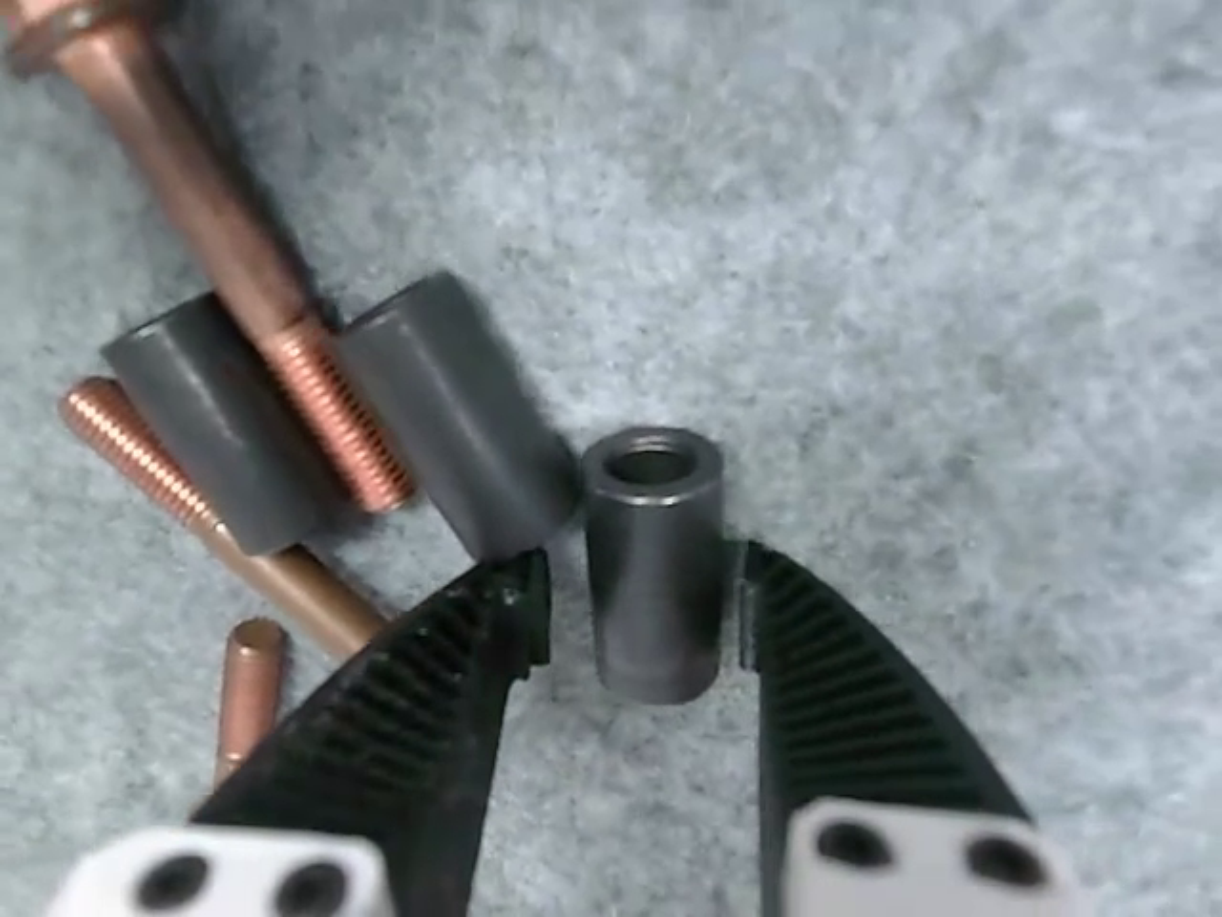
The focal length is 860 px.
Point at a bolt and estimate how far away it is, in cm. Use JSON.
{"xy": [182, 161], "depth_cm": 10.3}
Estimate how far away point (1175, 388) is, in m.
0.102
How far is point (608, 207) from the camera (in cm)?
10.4
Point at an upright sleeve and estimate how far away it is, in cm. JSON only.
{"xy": [653, 526], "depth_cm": 11.1}
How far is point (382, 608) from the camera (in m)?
0.148
